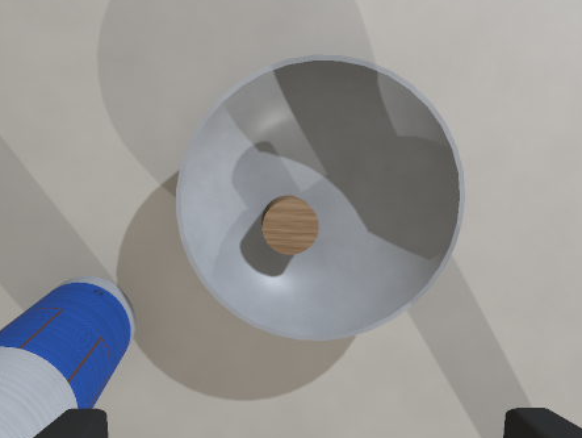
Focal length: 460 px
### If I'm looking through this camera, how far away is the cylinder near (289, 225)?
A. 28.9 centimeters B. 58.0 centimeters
A

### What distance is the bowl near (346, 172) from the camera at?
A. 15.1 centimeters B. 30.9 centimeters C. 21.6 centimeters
B

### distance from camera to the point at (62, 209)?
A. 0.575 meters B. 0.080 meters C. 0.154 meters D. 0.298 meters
D

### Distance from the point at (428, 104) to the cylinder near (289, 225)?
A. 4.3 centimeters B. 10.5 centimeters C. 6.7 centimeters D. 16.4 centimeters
B

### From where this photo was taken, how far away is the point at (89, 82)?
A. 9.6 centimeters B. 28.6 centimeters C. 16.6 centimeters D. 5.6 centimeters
B

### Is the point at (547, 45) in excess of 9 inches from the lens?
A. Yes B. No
A

